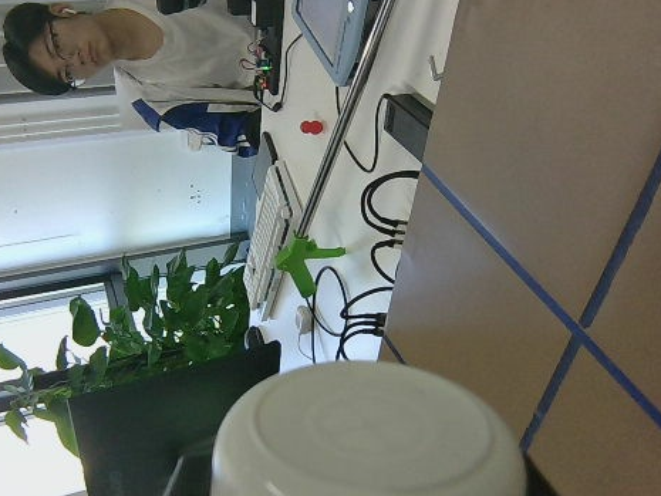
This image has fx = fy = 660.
### how far away is the spot at (x=255, y=321) from the camera in this shot
Roughly is fine. Say it as you would aloud.
one hundred sixty-four centimetres

### how far away is the spot at (x=203, y=23) from the camera in this shot
Roughly is fine. Say it as you would aloud.
one hundred forty-seven centimetres

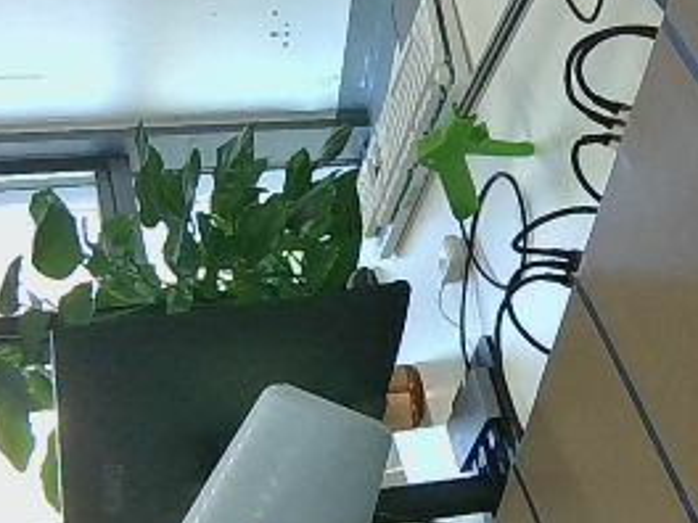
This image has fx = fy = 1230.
### how far away is the spot at (x=641, y=270) from the camera in this shot
Roughly is fine. Say it as you would aloud.
eighty-three centimetres

### how far away is the spot at (x=442, y=167) from the camera in this shot
Roughly is fine. Say it as you would aloud.
one hundred seventeen centimetres

